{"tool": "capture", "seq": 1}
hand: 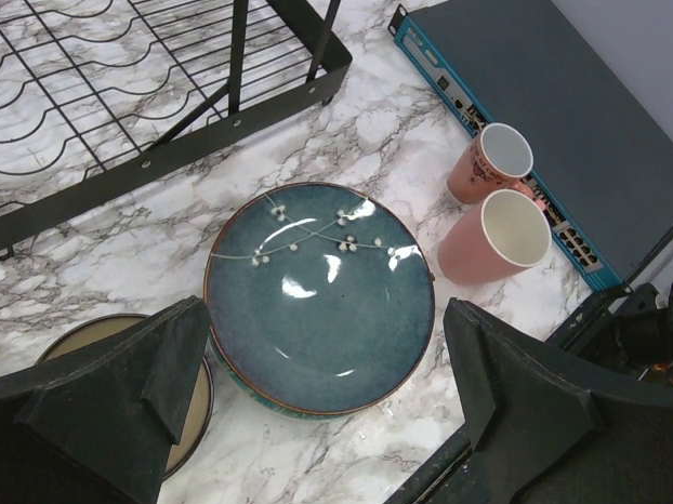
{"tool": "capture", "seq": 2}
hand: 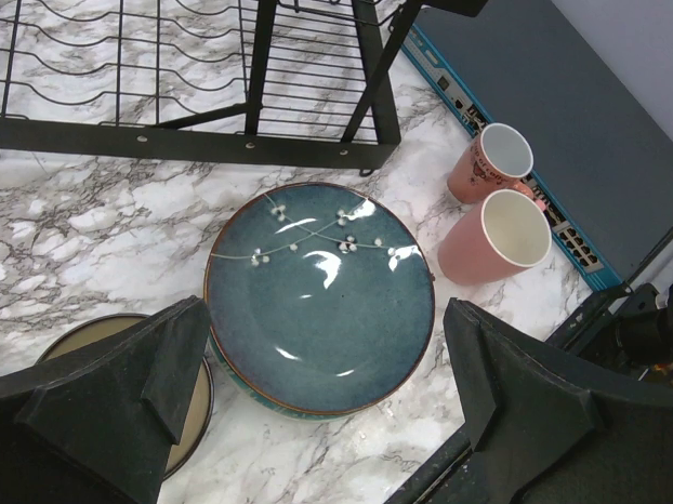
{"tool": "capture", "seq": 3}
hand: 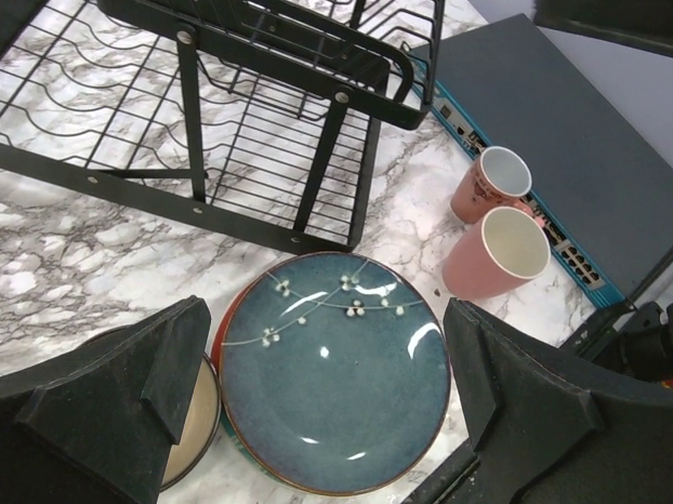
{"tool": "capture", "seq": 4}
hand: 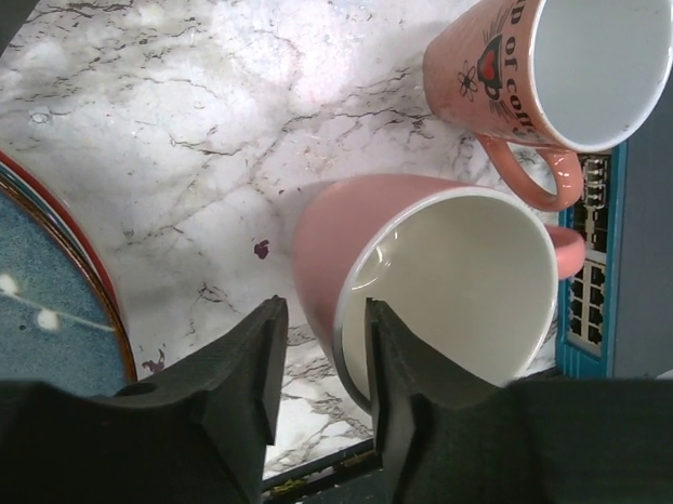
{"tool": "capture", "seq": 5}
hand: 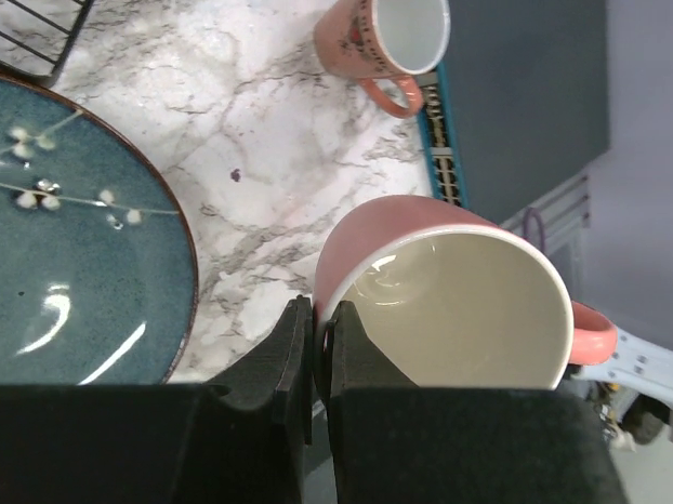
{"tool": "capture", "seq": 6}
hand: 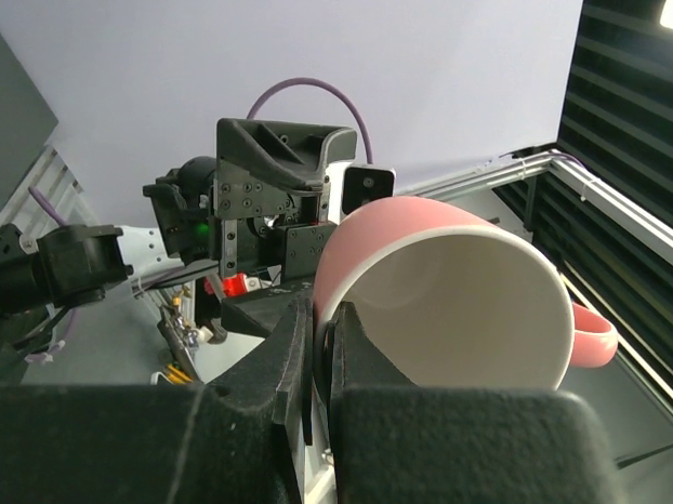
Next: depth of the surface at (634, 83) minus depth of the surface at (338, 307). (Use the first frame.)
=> 26.2 cm
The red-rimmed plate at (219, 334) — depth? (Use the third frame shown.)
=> 36.5 cm
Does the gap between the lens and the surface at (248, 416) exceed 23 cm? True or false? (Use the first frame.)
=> True
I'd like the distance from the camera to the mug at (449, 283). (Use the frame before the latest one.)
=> 18.7 cm
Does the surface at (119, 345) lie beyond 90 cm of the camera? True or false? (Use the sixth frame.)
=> False
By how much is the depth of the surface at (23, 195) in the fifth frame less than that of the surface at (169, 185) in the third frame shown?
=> 24.5 cm
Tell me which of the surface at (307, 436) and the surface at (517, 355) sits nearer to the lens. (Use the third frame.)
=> The surface at (517, 355)
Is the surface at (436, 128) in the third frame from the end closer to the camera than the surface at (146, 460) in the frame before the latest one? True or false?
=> False
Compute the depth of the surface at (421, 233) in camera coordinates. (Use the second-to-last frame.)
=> 11.8 cm
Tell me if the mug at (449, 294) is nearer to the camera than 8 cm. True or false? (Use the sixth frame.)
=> False
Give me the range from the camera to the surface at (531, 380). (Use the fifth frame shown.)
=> 14.2 cm
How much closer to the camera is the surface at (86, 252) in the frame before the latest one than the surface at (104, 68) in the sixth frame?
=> 41.8 cm
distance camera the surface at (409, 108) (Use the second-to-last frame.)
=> 31.7 cm
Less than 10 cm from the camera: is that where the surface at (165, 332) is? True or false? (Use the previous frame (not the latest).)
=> False
